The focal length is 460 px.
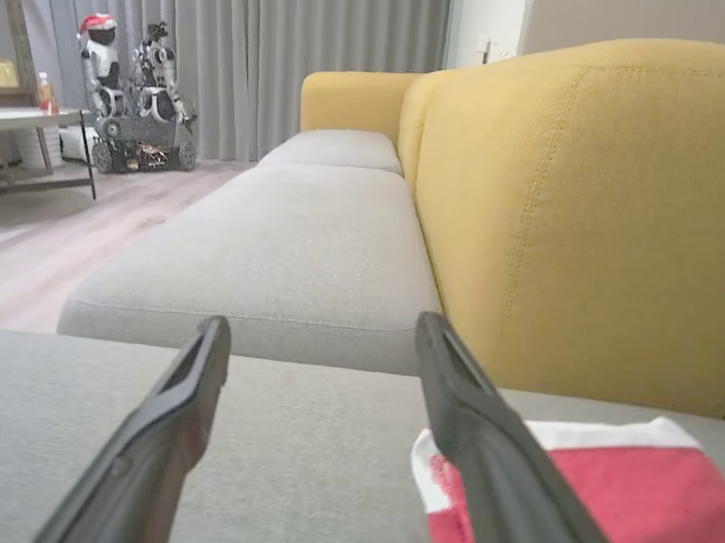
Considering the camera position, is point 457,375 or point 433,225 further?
point 433,225

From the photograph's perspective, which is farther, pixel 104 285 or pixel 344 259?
pixel 344 259

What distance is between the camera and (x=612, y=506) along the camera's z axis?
19.9cm

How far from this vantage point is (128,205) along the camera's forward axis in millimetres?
2296

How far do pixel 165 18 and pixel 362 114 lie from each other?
1.88m

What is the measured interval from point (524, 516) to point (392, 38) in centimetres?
378.5

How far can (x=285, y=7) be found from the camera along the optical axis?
3.37 metres

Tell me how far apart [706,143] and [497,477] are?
498 millimetres

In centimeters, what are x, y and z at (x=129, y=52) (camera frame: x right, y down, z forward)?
(-179.4, -169.3, 345.5)

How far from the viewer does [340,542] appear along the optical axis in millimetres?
253

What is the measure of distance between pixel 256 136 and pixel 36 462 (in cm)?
367.8

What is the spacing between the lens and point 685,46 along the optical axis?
47.6 cm

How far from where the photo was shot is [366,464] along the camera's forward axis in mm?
312

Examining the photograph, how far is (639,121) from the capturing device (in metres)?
0.45

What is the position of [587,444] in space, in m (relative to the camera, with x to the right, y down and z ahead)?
(0.107, 0.083, 0.225)

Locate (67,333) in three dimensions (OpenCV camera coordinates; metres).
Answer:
(-0.412, 0.086, 0.604)

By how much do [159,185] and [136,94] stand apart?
3.155ft

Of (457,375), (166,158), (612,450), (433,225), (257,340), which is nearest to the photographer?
(457,375)

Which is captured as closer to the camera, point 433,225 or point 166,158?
point 433,225

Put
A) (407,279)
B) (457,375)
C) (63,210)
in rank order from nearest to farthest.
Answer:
(457,375) < (407,279) < (63,210)

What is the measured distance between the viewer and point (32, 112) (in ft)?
6.99

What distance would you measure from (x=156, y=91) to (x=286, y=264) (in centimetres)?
307.5

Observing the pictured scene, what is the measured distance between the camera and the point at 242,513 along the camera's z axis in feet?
0.86
